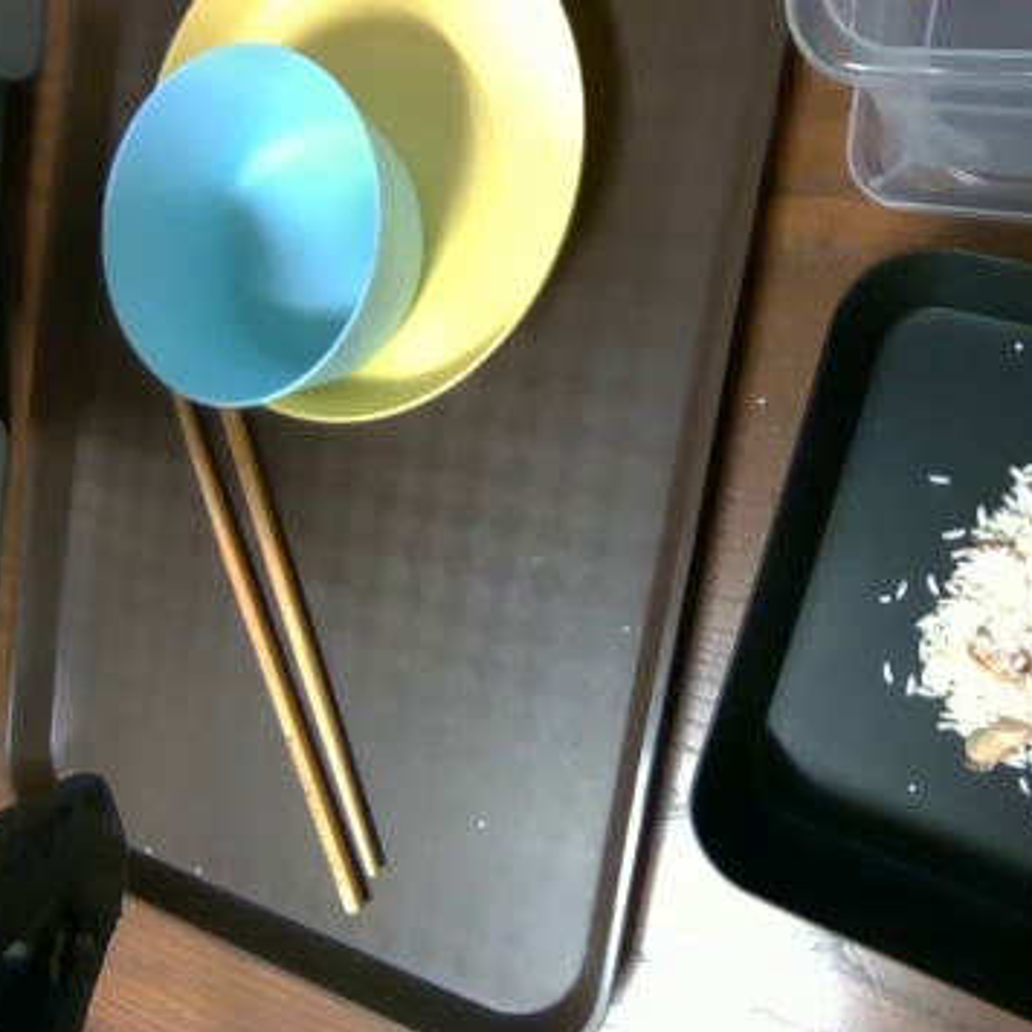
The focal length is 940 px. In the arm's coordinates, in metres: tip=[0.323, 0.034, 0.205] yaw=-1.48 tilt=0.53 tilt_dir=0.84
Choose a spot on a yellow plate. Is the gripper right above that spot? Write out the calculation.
Yellow plate: pixel (456, 71)
Going straight down, the gripper lands at: (834, 601)
Error right in the picture ~ -0.130 m
Error up in the picture ~ 0.180 m
Picture right, in the arm's axes = (cos(yaw), sin(yaw)) = (cos(-1.48), sin(-1.48)) = (0.091, -0.996)
Picture up, in the arm's axes = (-sin(yaw), cos(yaw)) = (0.996, 0.091)
Move = error right * picture right + error up * picture up = -0.130 * (0.091, -0.996) + 0.180 * (0.996, 0.091) = (0.167, 0.146) m
Goal = tip + move = (0.323, 0.034) + (0.167, 0.146) = (0.490, 0.180) m
Length of the move = sqrt(0.167**2 + 0.146**2) = 0.222 m
Lined up (within 0.02 m)? 0.222 >= 0.02, so no
